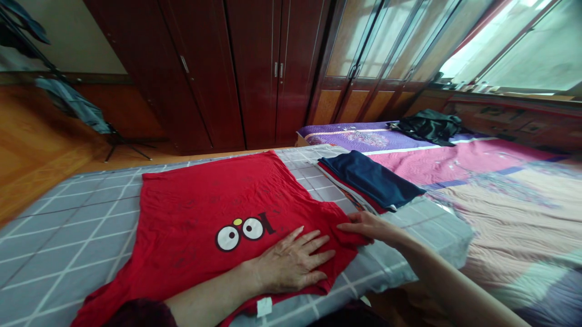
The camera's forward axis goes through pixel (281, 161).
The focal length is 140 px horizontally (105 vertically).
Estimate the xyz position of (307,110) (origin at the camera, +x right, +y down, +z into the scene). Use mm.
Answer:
(282, -744, 1570)

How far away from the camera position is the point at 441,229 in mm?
337

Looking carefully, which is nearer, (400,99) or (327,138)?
(327,138)

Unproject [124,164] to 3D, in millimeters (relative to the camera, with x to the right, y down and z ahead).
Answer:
(-1781, 53, 1612)

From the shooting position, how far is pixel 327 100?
153.1 centimetres

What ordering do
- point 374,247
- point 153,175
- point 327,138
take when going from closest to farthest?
point 374,247
point 153,175
point 327,138

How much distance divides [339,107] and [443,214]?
1.633 metres

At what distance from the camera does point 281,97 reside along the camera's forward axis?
139.5 cm

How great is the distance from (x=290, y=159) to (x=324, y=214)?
0.963 ft

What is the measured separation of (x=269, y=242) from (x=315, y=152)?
468 mm

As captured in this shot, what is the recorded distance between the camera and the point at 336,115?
1.729 m

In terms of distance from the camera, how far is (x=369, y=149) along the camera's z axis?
1.038 metres

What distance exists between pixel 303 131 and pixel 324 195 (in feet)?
3.277

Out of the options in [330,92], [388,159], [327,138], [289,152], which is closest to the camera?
[289,152]

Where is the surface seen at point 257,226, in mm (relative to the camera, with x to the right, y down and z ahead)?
(-55, 195, 321)

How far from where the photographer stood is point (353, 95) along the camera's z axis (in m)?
1.549

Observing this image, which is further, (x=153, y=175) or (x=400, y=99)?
(x=400, y=99)

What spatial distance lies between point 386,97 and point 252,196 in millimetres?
2154

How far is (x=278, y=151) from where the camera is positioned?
2.023 ft

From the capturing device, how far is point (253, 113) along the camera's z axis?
1.476m

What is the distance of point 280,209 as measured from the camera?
36.1 centimetres

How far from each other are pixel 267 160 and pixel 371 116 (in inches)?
76.46

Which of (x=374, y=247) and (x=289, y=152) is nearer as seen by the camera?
(x=374, y=247)
